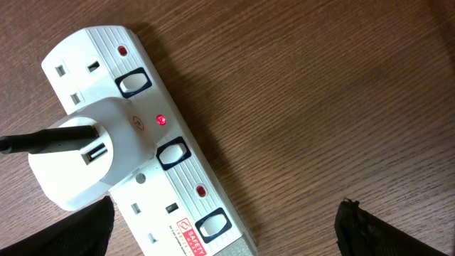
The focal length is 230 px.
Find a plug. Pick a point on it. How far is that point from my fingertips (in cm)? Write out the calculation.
Where the fingertips would meet: at (224, 212), depth ~ 9.5 cm
Plug: at (78, 174), depth ~ 12.2 cm
Ahead = object depth - fingertip depth = 12.2 - 9.5 = 2.7 cm
Right of the fingertips ~ -7.8 cm
Down from the fingertips ~ -1.0 cm
Distance = sqrt(ahead**2 + right**2 + down**2) = sqrt(2.7**2 + (-7.8)**2 + (-1.0)**2) = 8.3 cm
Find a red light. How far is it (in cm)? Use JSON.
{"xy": [160, 117], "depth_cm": 15.2}
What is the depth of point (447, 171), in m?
0.148
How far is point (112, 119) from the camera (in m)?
0.120
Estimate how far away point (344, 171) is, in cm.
15.7
